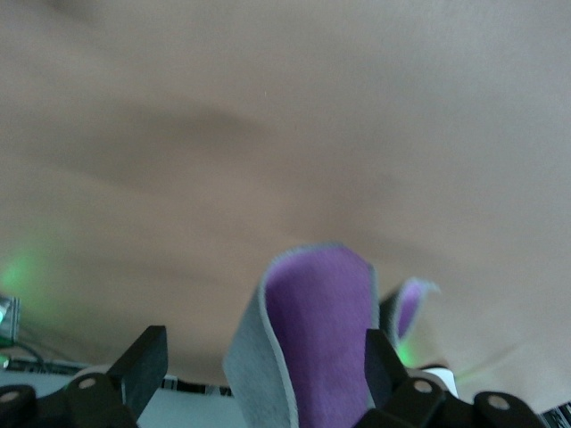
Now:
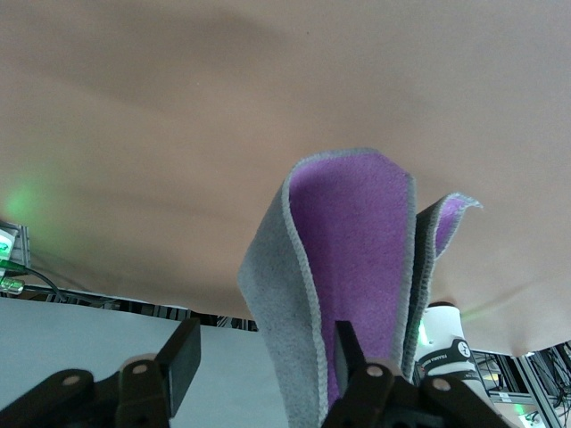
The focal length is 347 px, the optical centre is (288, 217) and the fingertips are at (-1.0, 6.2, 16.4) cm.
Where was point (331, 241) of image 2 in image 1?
[306, 329]
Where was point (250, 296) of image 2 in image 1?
[235, 386]
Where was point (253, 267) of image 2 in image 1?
[236, 359]
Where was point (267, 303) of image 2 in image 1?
[250, 395]
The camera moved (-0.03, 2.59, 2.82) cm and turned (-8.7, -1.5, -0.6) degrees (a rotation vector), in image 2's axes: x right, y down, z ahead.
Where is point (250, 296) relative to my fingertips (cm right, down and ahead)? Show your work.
Match in image 1: (235, 386)
Lens distortion: small
With the camera's turn undone = (235, 386) rotated by (8.7, 1.5, 0.6) degrees = (246, 324)
Shift in y = 324 - 296 = 28 px
Pixels from centre = 324 - 217 = 107 px
Depth = (focal length * move down - pixels from centre * move ahead) / shift = (347 * 2.59 - 107 * 2.82) / 28 = (898.73 - 301.74) / 28 = 596.99 / 28 = 21.3 cm
Right of the camera = (x - centre x) * depth / focal length = (250 - 288) * 21.3 / 347 = -2.3 cm
Down from the camera = (y - centre y) * depth / focal length = (296 - 217) * 21.3 / 347 = 4.8 cm
From the fingertips = (right, down, depth) - fingertips = (-2.3, 4.8, 21.3) - (-1.0, 6.2, 16.4) = (-1.3, -1.4, 4.9) cm
Would the fingertips close on that exact spot? no
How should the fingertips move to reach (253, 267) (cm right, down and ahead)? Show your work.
Match in image 1: (236, 359)
Lens distortion: small
With the camera's turn undone = (236, 359) rotated by (8.7, 1.5, 0.6) degrees = (246, 300)
Shift in y = 300 - 267 = 33 px
Pixels from centre = 300 - 217 = 83 px
Depth = (focal length * move down - pixels from centre * move ahead) / shift = (347 * 2.59 - 83 * 2.82) / 33 = (898.73 - 234.06) / 33 = 664.67 / 33 = 20.1 cm
Right of the camera = (x - centre x) * depth / focal length = (253 - 288) * 20.1 / 347 = -2.0 cm
Down from the camera = (y - centre y) * depth / focal length = (267 - 217) * 20.1 / 347 = 2.9 cm
From the fingertips = (right, down, depth) - fingertips = (-2.0, 2.9, 20.1) - (-1.0, 6.2, 16.4) = (-1.0, -3.3, 3.7) cm
Would the fingertips close on that exact spot? no
